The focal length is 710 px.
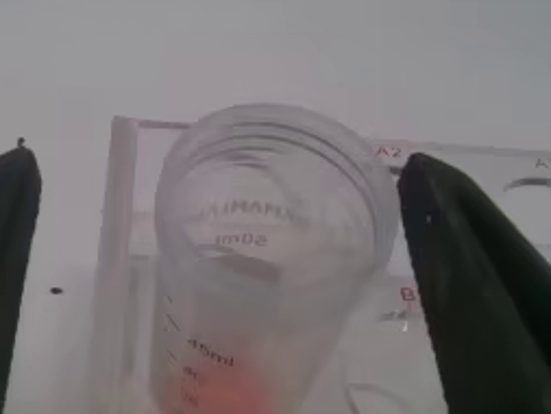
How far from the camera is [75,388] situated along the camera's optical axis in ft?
0.599

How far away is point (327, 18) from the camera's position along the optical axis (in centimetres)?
29.0

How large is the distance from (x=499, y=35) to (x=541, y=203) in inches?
3.93

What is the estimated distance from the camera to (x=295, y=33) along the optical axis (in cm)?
28.2

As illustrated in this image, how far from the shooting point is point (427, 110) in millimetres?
273

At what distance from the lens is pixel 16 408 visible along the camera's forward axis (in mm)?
178

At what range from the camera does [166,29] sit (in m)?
0.268

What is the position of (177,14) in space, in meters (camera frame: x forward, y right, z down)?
(0.274, -0.039, -0.075)

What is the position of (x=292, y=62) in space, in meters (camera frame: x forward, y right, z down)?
(0.272, 0.005, -0.055)

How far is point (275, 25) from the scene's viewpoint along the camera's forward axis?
0.282 meters

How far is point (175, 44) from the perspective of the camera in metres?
0.265

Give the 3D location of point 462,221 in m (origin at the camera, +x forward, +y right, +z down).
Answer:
(0.106, 0.026, 0.002)

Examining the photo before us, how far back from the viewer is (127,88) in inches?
9.77
